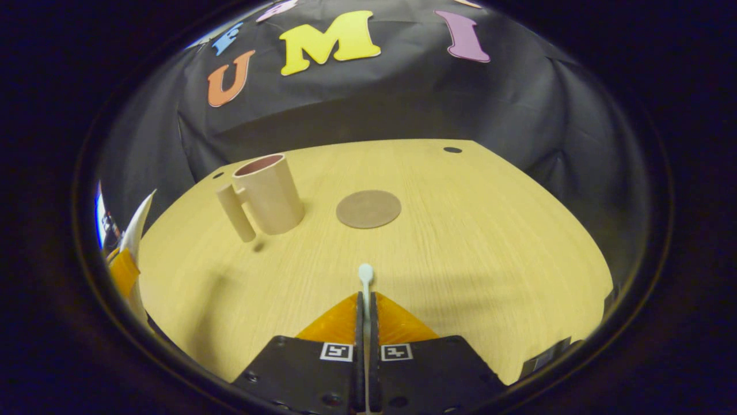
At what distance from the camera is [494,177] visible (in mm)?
325

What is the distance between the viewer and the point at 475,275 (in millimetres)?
152

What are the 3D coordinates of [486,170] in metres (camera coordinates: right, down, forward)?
(0.268, -0.113, 0.356)

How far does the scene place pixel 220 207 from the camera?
32.4 centimetres

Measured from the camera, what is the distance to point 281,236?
0.751 feet

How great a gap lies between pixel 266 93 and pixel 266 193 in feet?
2.04

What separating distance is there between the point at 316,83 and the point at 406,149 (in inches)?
15.87

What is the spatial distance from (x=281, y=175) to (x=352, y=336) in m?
0.20

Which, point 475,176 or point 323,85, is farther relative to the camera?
point 323,85

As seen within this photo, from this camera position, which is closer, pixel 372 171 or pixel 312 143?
pixel 372 171

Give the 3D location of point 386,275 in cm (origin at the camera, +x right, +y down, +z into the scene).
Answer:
(1.6, 6.8, 16.9)

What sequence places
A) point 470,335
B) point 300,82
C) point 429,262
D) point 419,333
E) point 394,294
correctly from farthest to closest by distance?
point 300,82 → point 429,262 → point 394,294 → point 470,335 → point 419,333

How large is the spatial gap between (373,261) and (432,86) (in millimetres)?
595

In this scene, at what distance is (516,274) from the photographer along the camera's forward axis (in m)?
0.14

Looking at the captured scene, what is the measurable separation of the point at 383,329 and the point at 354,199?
22.8cm

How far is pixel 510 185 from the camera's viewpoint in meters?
0.29

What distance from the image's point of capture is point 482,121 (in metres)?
0.47

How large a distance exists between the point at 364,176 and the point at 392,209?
0.458ft

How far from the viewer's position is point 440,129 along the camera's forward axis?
0.54 meters

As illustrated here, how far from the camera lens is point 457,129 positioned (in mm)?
523

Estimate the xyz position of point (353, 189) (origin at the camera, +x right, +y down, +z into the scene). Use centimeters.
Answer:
(-2.9, -4.7, 32.2)

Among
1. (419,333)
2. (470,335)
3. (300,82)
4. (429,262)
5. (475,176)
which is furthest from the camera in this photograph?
(300,82)

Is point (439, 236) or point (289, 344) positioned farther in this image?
point (439, 236)
